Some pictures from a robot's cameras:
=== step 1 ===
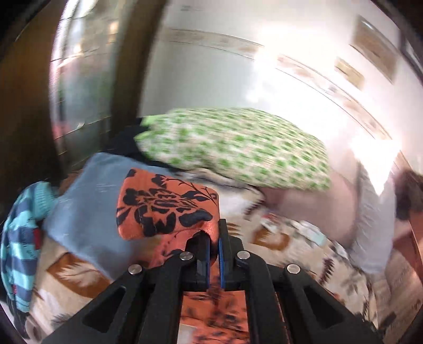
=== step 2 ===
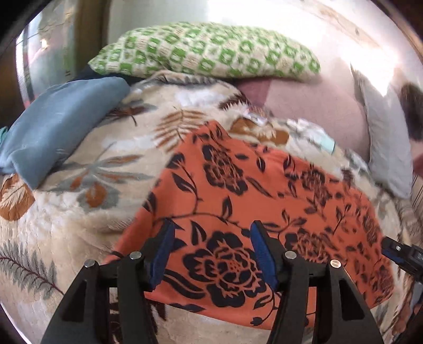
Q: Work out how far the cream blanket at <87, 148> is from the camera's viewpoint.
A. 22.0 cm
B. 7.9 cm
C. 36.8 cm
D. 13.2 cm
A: A. 22.0 cm
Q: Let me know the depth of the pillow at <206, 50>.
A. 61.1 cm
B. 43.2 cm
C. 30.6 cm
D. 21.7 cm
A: C. 30.6 cm
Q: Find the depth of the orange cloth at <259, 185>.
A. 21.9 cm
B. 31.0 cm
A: A. 21.9 cm
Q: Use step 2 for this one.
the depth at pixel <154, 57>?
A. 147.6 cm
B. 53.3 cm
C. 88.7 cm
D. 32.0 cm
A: D. 32.0 cm
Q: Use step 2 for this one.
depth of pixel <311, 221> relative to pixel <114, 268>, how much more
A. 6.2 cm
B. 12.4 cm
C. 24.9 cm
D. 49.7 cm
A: B. 12.4 cm
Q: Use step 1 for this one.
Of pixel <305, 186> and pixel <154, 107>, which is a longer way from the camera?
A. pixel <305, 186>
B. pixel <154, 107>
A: B. pixel <154, 107>
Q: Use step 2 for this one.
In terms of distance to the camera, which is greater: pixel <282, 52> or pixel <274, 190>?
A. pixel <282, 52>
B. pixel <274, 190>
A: A. pixel <282, 52>
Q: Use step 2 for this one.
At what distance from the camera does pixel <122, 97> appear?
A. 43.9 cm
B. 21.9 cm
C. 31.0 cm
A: C. 31.0 cm
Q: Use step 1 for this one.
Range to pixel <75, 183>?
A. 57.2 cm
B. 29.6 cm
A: B. 29.6 cm
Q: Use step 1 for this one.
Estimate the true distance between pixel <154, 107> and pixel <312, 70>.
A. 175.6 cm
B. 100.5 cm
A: B. 100.5 cm
